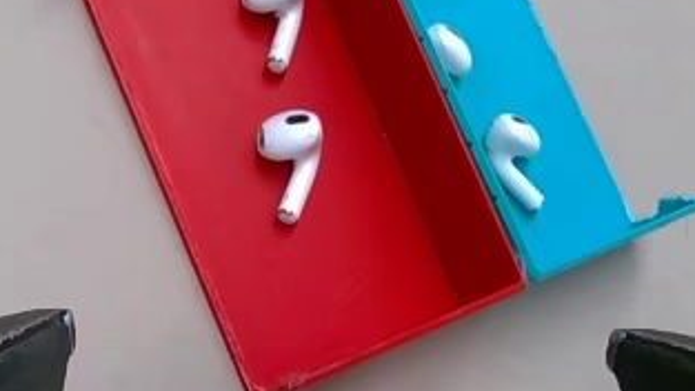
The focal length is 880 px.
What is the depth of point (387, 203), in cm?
25.0
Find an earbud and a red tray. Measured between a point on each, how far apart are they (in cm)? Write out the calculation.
Earbud: at (289, 136), depth ≈ 23.5 cm
Red tray: at (398, 249), depth ≈ 24.7 cm
Difference in the image plane ≈ 4.3 cm
Depth difference = 24.7 − 23.5 = 1.2 cm
Total distance = √(difference in the image plane² + depth difference²) = √(4.3² + 1.2²) = 4.5 cm
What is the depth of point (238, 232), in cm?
23.2
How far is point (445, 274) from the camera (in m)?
0.249
